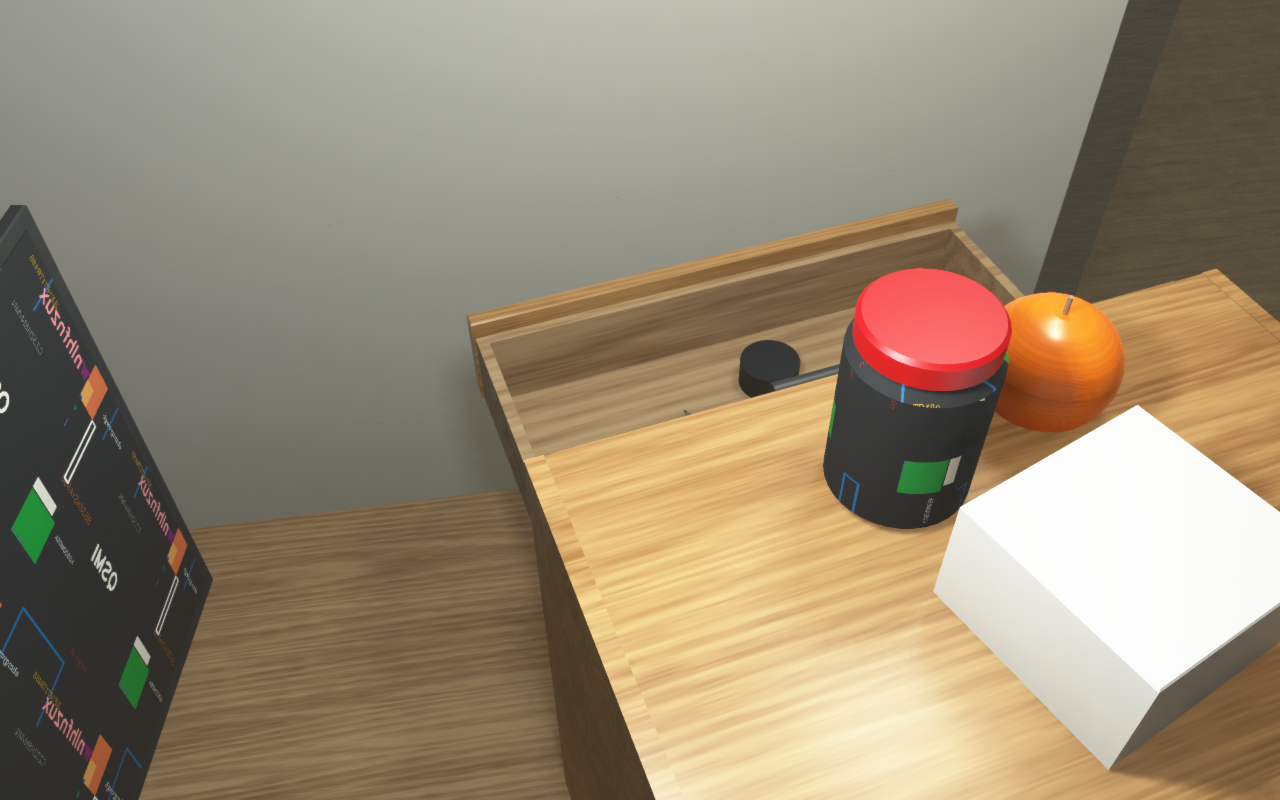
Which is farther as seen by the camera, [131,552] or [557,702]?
[557,702]

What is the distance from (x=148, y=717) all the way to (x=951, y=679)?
1.590ft

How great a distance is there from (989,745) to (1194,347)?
27.7 cm

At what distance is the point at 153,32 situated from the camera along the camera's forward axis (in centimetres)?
93.9

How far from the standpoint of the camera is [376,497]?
1409 mm

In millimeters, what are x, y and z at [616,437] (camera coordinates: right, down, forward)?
(-12, 19, 545)

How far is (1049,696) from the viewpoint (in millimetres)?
435

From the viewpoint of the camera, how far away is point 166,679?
690mm

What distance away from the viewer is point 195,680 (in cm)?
84.6

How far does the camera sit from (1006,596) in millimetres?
433

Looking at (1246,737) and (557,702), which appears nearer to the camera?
(1246,737)

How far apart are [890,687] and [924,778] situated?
0.039 meters

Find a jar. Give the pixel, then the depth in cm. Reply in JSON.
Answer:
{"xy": [915, 396], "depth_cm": 44.0}

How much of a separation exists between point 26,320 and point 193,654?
0.408 meters

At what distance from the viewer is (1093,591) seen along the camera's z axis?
0.407 meters

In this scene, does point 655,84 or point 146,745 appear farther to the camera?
point 655,84

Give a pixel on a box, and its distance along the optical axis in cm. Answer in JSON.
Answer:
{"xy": [1118, 580], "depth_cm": 41.1}

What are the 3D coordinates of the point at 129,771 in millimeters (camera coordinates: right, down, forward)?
(-299, 218, 642)

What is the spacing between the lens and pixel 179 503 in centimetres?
136.0
